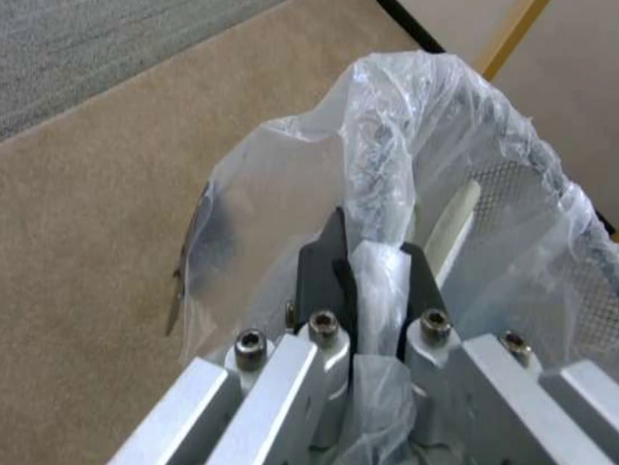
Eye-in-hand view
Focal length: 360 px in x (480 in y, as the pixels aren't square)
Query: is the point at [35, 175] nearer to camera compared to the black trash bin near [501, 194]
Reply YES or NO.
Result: NO
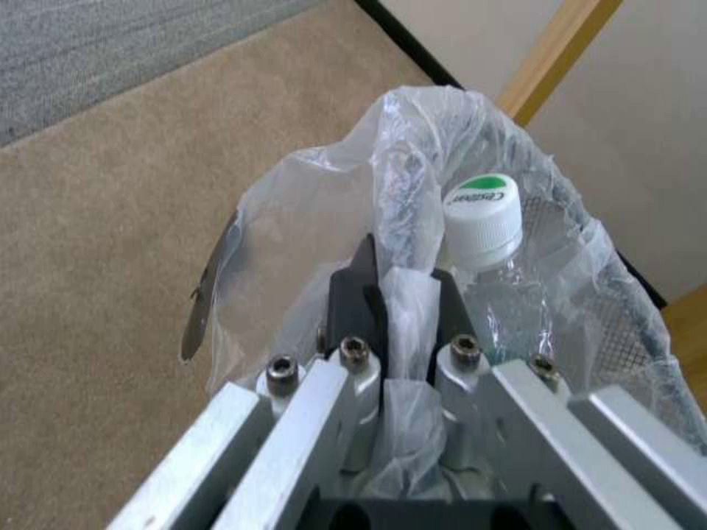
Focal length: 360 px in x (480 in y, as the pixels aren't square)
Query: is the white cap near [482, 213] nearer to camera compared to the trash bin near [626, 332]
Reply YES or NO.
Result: YES
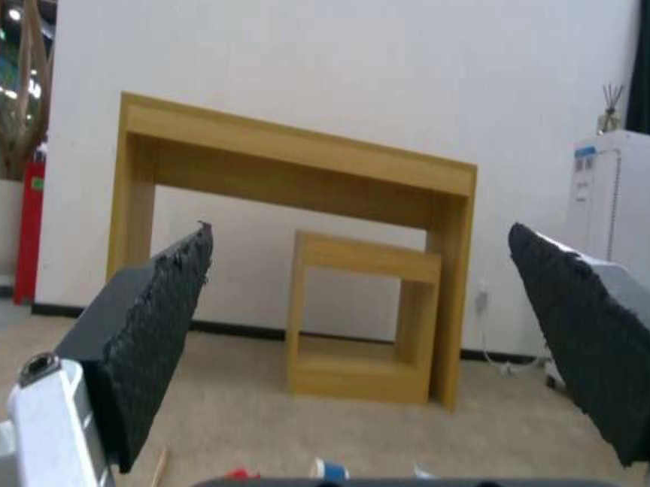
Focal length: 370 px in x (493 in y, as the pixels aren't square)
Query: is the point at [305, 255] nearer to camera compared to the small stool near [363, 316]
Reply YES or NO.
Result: YES
